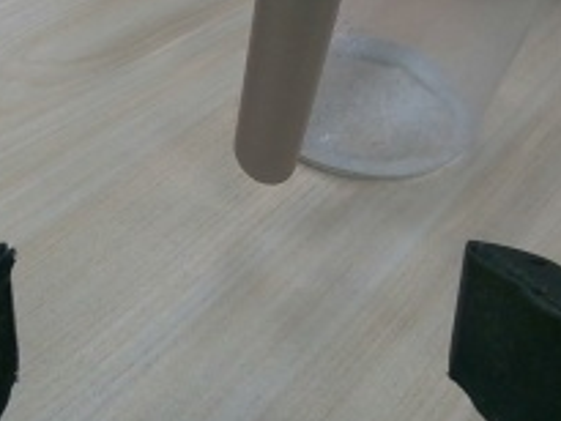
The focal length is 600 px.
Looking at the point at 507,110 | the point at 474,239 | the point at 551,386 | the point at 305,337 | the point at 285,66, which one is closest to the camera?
the point at 551,386

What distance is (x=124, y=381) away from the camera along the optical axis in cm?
13.8

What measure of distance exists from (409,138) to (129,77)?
0.101 m

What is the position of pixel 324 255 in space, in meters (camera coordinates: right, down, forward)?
(0.012, 0.013, 0.173)

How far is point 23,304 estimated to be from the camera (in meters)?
0.147

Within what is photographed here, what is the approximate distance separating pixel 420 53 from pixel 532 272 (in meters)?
0.088

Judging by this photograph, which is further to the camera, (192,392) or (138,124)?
(138,124)

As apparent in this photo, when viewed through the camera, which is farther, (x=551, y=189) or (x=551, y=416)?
(x=551, y=189)

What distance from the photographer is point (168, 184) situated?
18.3cm

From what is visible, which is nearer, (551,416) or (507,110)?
(551,416)

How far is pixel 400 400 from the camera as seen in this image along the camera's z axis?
14.7 centimetres

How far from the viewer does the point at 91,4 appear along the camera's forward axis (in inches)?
9.62

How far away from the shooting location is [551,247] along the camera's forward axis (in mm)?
188

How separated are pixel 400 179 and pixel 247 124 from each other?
0.068m

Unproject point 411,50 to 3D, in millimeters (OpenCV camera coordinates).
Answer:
(33, -41, 162)

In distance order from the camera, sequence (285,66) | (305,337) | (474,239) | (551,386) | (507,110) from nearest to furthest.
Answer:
(551,386)
(285,66)
(305,337)
(474,239)
(507,110)

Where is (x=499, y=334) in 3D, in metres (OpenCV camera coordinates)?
(0.031, 0.018, 0.090)

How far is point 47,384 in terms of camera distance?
0.135 m

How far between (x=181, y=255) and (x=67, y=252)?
32 mm

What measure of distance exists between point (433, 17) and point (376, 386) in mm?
92

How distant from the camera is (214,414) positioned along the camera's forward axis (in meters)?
0.137

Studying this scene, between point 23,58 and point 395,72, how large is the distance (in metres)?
0.137

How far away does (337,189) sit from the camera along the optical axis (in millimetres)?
191
